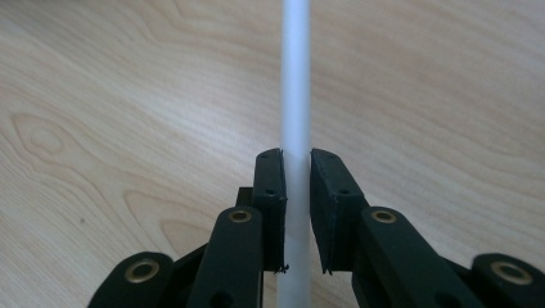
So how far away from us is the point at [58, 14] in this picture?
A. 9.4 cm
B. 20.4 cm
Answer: B. 20.4 cm
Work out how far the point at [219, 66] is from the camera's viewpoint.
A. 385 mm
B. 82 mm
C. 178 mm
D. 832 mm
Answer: C. 178 mm
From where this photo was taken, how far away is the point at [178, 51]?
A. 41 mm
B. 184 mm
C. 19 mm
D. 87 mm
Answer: B. 184 mm
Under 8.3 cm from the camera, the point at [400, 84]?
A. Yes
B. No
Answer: B. No
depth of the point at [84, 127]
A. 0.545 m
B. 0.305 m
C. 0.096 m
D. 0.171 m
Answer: D. 0.171 m
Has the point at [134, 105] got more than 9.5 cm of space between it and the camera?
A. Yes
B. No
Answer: A. Yes
